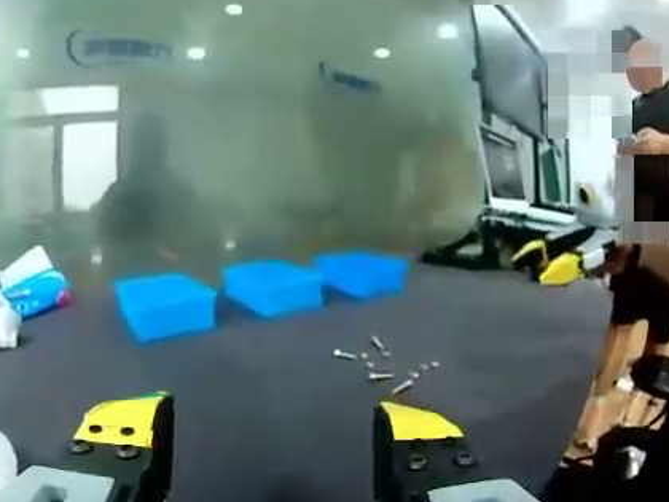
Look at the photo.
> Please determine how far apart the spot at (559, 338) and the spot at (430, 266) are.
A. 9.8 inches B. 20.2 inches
B
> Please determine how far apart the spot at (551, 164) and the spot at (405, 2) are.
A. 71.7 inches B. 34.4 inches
B
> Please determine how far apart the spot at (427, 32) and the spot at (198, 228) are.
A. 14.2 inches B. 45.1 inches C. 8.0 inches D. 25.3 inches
B
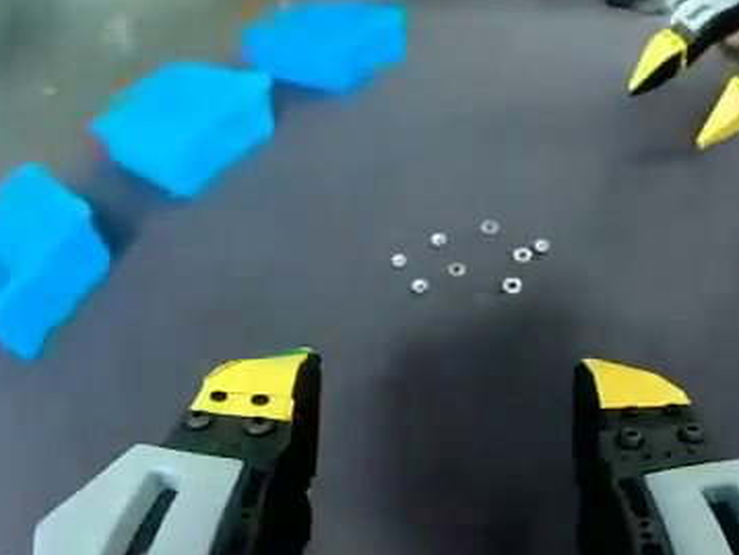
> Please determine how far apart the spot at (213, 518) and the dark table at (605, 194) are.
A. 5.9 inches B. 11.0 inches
B
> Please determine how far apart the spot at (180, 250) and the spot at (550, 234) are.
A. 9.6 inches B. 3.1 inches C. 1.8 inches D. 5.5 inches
A
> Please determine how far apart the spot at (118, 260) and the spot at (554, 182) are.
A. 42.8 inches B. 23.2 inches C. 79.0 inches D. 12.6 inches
D
